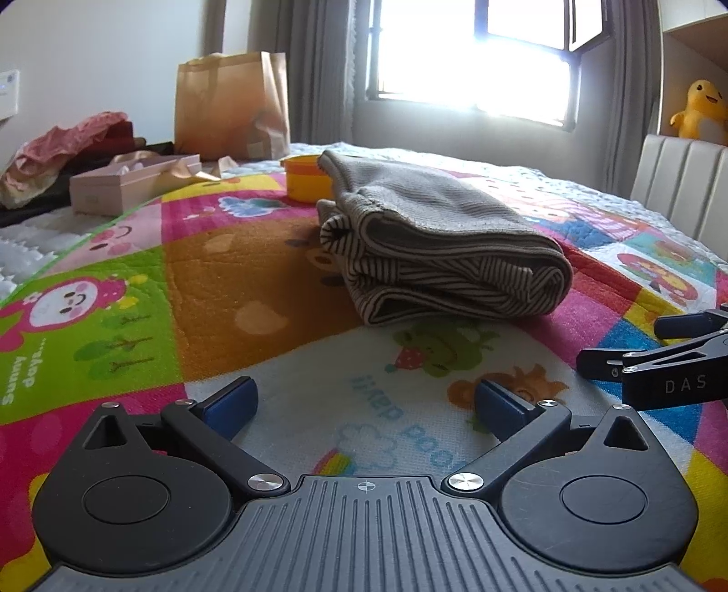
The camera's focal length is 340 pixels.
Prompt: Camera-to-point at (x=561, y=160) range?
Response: 173.9 centimetres.

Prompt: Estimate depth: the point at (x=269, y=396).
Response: 14.4 centimetres.

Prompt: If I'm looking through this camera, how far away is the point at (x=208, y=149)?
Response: 86.1 centimetres.

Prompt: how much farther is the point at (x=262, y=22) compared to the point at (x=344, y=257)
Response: 126.4 centimetres.

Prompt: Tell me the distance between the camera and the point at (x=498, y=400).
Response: 11.6 centimetres.

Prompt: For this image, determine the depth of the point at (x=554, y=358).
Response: 18.0 centimetres.

